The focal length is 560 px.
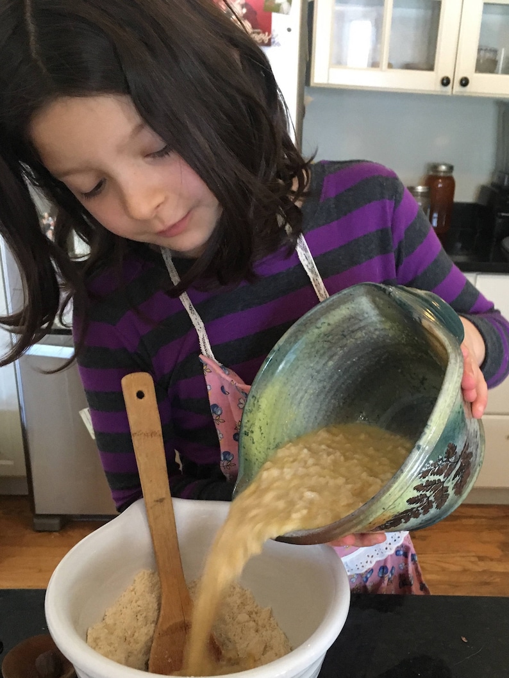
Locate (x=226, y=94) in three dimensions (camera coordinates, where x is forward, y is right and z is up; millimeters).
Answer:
(543, -27, 236)

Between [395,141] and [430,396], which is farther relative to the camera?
[395,141]

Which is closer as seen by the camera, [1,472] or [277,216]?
[277,216]

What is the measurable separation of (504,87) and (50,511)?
189 centimetres

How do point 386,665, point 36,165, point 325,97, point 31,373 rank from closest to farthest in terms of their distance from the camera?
1. point 386,665
2. point 36,165
3. point 31,373
4. point 325,97

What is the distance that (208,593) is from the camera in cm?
50

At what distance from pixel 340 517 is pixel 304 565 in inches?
3.8

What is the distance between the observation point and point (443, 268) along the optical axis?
29.1 inches

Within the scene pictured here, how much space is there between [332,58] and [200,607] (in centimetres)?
160

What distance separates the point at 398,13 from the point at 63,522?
188 centimetres

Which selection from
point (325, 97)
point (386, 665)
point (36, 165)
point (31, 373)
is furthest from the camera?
point (325, 97)

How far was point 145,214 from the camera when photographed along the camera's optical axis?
1.80 feet

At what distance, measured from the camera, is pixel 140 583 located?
57 cm

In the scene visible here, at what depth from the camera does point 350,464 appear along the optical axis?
566mm

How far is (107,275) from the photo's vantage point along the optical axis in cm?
74

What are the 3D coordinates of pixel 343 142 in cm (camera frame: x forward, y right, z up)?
(205, 32, 71)

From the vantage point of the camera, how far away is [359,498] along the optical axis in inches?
19.9

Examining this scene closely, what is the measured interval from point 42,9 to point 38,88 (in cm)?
6

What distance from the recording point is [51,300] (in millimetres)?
720

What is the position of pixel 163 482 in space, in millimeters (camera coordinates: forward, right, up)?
(554, -90, -141)

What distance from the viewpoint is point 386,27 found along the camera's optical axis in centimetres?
164

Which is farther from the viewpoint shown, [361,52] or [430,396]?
[361,52]

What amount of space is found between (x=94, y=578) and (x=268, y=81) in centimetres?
55
